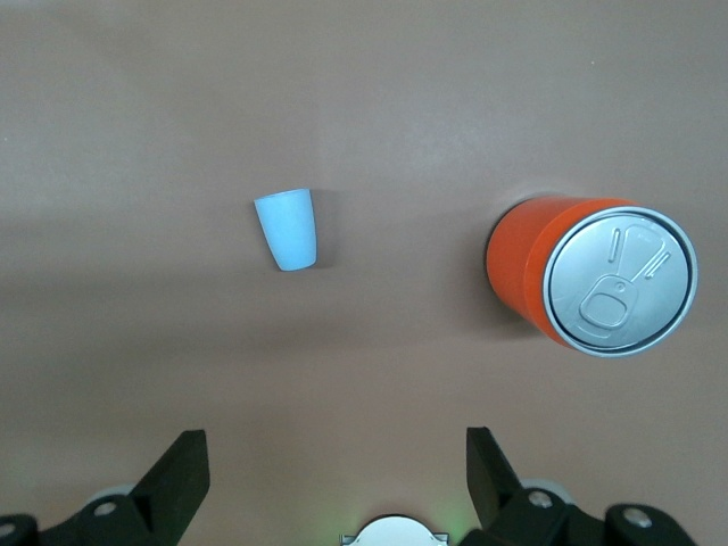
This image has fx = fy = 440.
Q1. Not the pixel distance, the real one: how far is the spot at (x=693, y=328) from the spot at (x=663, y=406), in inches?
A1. Straight line: 5.4 inches.

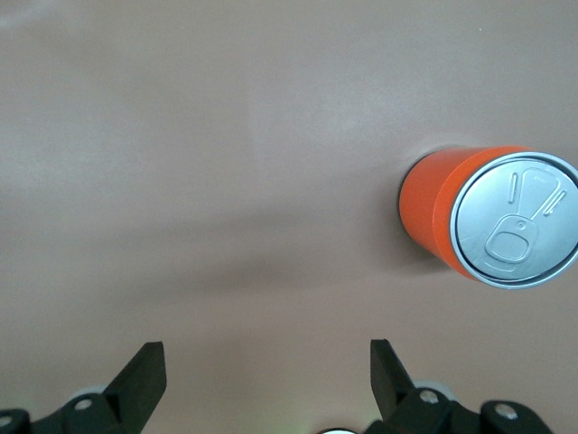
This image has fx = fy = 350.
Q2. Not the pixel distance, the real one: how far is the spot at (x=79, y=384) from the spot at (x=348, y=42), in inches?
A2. Straight line: 33.0 inches.

